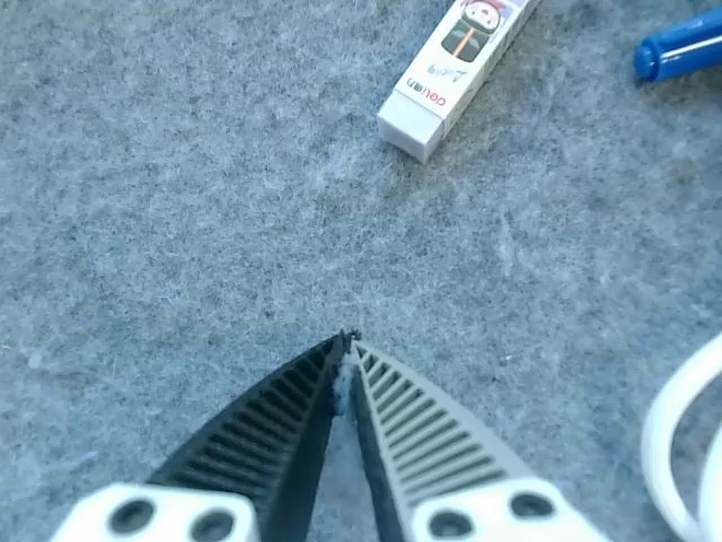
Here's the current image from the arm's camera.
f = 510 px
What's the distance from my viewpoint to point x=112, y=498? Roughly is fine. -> Close to 7 cm.
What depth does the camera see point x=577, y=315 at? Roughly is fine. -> Around 13 cm.
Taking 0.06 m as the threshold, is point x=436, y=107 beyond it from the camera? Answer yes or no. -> yes
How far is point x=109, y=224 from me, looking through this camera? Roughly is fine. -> 15 cm, roughly.
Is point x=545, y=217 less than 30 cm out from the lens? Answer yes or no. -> yes
